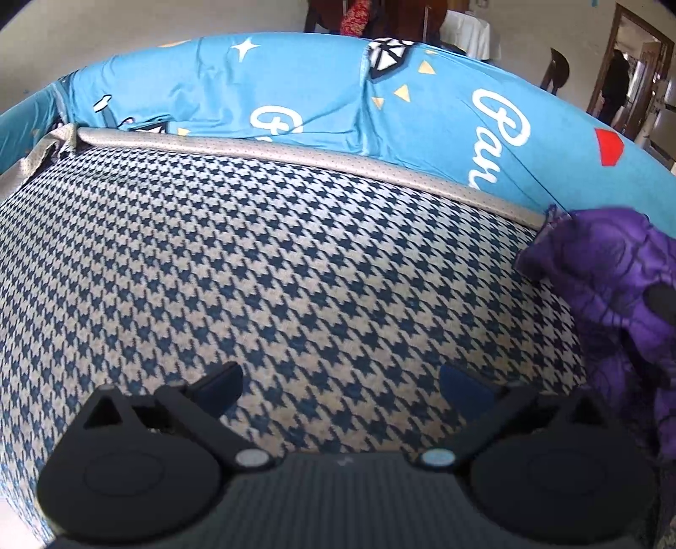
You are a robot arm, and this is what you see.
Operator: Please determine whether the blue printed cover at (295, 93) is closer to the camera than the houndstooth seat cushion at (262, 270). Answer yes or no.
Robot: No.
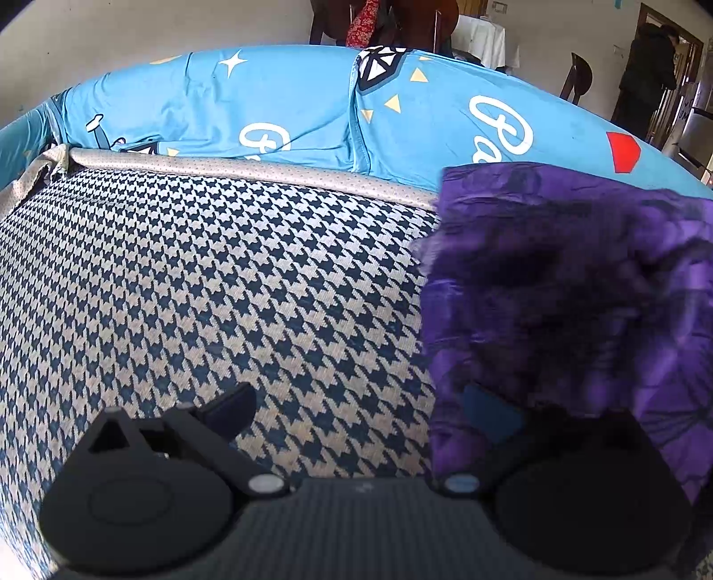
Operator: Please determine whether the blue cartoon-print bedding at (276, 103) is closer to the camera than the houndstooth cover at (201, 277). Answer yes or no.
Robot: No.
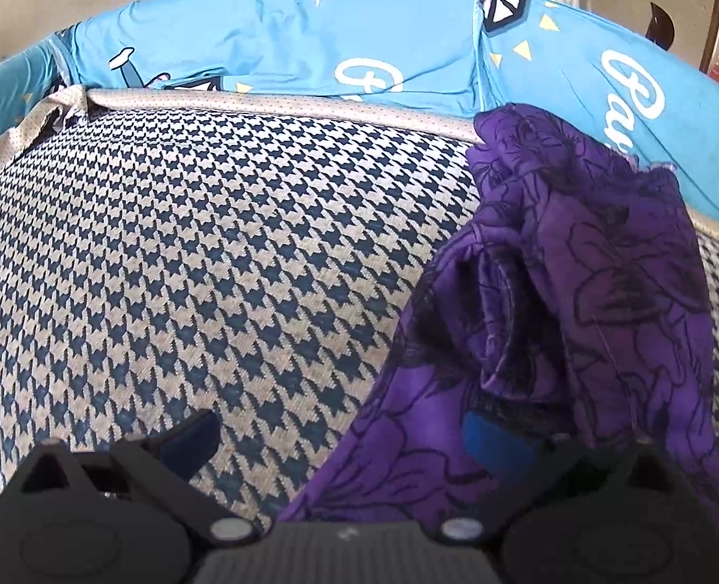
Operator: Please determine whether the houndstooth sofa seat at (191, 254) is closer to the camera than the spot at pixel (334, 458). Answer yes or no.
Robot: No.
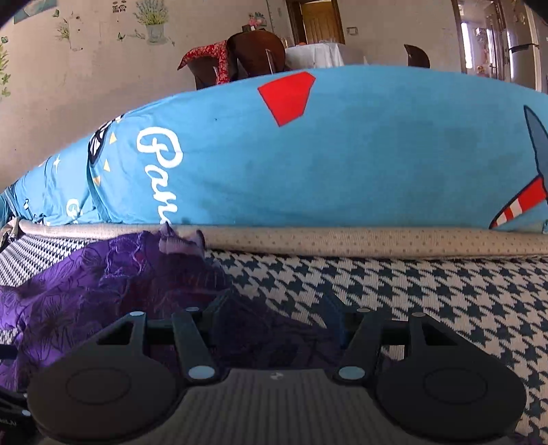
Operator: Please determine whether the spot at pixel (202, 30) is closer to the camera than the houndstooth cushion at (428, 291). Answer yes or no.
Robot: No.
